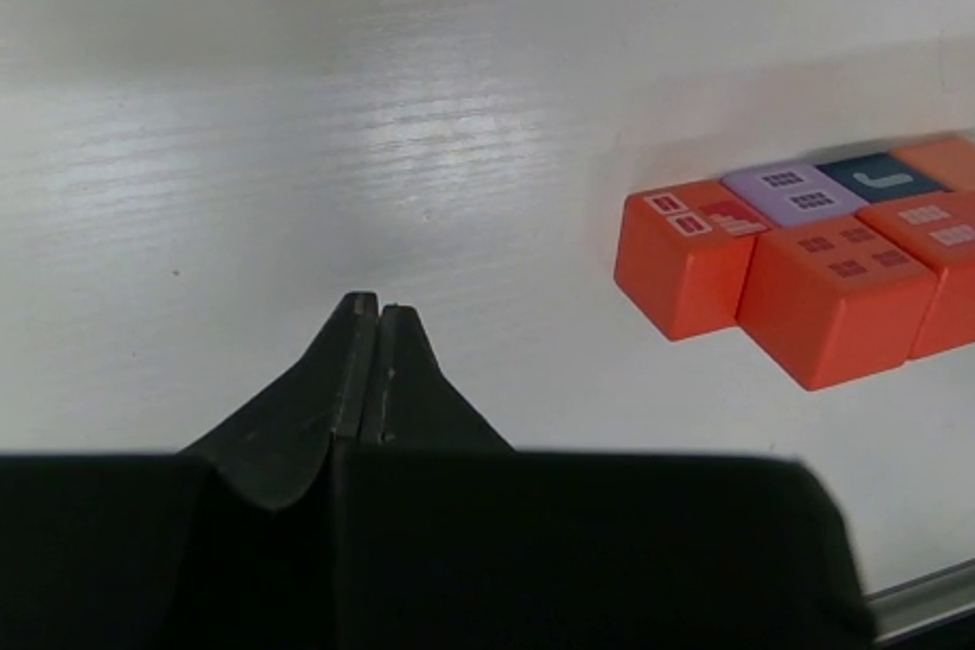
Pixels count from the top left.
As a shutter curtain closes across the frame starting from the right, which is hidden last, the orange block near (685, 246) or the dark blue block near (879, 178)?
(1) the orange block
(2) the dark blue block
(1)
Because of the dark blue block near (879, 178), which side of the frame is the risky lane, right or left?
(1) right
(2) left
(1)
